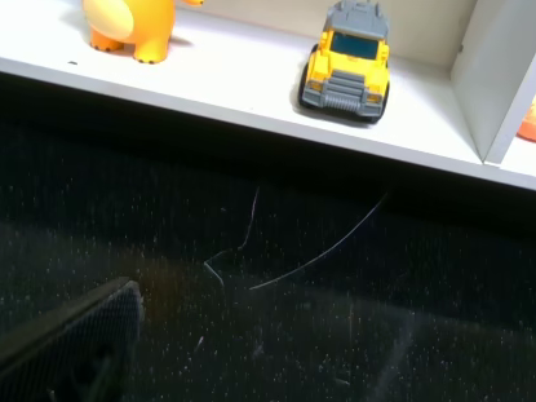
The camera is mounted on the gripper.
Q1. From this vantage point, how far off is the truck (metres)? Use a full sentence.
A1. From the lens, the truck is about 0.27 m away.

Q2. check: width of the truck < 0.07 m?
A2. yes

